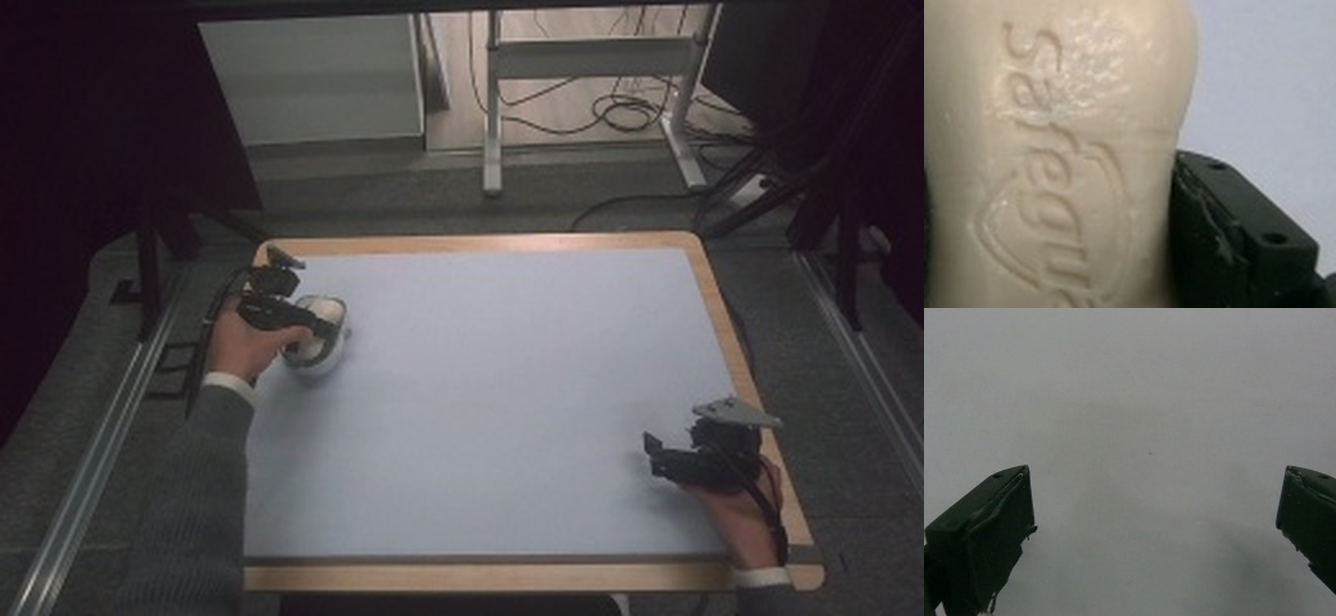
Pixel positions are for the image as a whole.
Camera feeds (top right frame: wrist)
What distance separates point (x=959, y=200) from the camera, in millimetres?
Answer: It's roughly 79 mm from the lens.
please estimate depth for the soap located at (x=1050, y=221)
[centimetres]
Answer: It's 8.0 cm away.
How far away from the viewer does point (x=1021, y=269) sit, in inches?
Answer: Maybe 3.1 in.
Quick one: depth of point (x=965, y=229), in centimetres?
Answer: I'd say 7.8 cm.
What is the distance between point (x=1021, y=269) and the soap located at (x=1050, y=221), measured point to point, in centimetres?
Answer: Best guess: 0.8 cm.
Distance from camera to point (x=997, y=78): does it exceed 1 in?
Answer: Yes.
